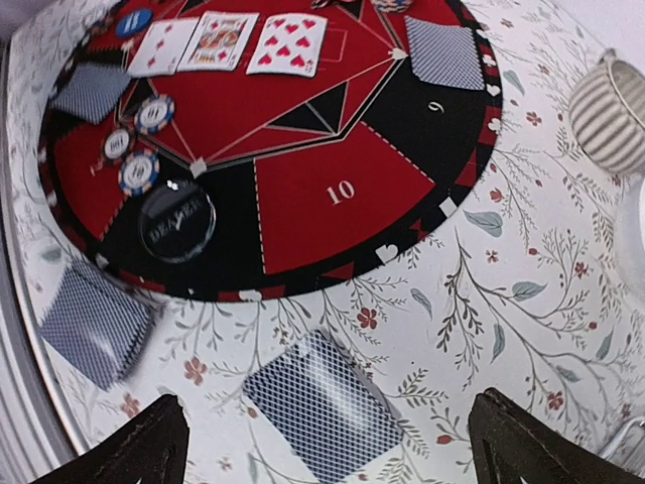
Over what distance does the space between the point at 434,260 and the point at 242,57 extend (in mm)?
242

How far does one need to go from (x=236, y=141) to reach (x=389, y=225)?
0.133 m

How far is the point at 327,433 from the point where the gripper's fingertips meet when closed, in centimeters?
12.9

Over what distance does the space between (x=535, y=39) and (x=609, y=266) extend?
262 millimetres

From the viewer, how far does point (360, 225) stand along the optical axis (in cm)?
23.5

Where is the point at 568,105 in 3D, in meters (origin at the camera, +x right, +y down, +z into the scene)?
(0.243, -0.133, 0.264)

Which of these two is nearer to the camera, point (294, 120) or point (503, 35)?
point (294, 120)

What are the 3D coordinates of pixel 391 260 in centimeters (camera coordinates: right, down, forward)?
(4.6, 1.4, 23.0)

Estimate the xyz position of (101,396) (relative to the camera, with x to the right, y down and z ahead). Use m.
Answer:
(-0.169, 0.119, 0.204)

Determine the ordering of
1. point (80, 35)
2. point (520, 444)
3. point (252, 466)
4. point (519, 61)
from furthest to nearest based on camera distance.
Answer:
point (80, 35)
point (519, 61)
point (252, 466)
point (520, 444)

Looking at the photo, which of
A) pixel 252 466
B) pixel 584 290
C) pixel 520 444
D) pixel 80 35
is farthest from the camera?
pixel 80 35

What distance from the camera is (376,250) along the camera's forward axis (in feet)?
0.755

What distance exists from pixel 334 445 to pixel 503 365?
12.8 centimetres

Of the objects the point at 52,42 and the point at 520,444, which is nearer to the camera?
the point at 520,444

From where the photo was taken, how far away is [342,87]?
269 mm

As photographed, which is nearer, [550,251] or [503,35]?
[550,251]

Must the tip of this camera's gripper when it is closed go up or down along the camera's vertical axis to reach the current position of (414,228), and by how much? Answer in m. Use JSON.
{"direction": "up", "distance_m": 0.060}

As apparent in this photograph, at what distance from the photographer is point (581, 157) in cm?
25.3

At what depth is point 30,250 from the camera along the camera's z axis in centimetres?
23.7

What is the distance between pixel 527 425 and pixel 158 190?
261mm

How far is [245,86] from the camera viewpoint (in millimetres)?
271

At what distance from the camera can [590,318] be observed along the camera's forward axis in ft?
0.702

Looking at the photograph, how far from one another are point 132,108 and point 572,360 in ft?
1.420

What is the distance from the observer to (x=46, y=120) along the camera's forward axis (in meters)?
0.274

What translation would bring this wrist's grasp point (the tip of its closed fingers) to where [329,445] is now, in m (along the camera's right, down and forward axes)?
(0.002, 0.081, 0.104)

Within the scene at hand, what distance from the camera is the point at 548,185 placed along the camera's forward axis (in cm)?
24.5

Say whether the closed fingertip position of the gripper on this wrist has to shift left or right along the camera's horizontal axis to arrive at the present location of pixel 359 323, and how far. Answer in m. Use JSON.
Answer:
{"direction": "right", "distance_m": 0.022}
